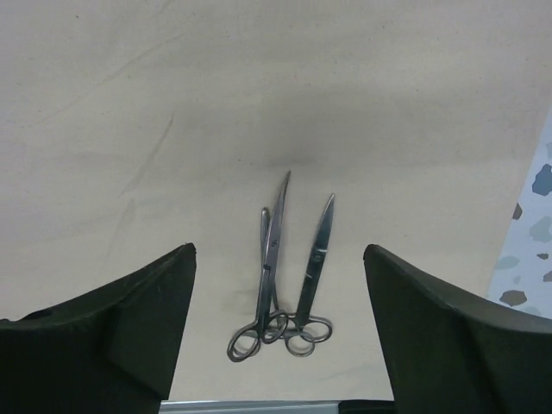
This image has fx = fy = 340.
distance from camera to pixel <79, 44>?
Looks like 6 inches.
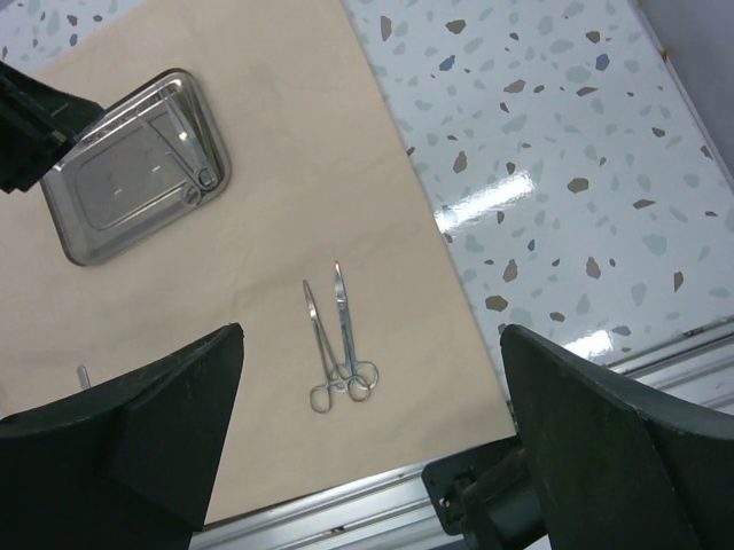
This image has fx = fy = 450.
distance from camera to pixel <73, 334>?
Looks like 22 inches.
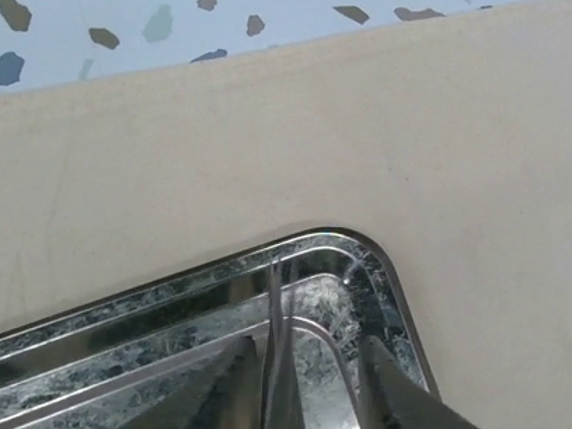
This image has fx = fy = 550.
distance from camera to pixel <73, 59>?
Looks like 10 inches.
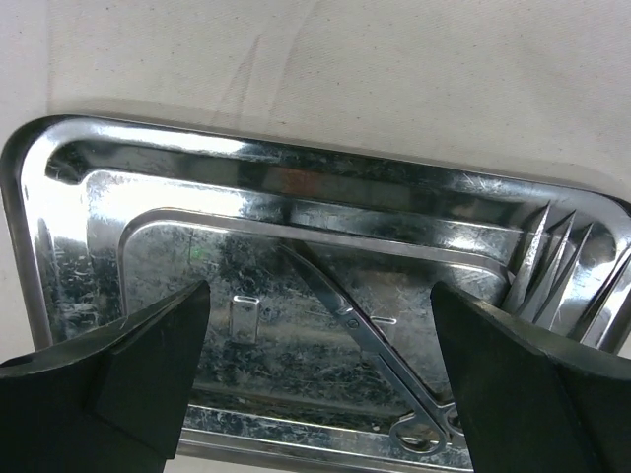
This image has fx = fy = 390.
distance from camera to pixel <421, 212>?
Looks like 6 inches.
